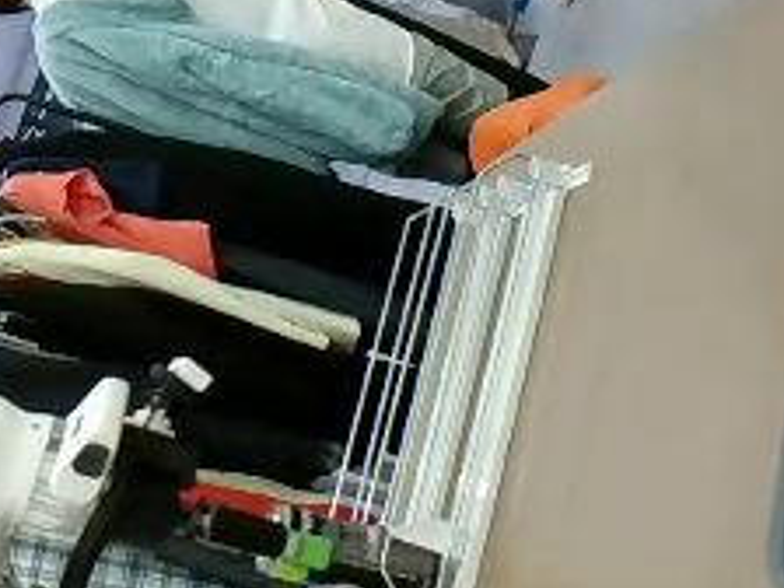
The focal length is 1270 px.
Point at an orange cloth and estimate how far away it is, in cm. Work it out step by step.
Pixel: (71, 204)
Endpoints: (11, 175), (214, 268)
Span in the image = sqrt((214 - 11)**2 + (268 - 175)**2) = 223 px
Physical span ~ 35.7 cm
Depth = focal length * physical span / span in the image = 1270 * 35.7 / 223 = 203.3 cm
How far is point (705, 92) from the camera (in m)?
0.842
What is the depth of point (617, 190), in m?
0.934
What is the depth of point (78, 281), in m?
1.921
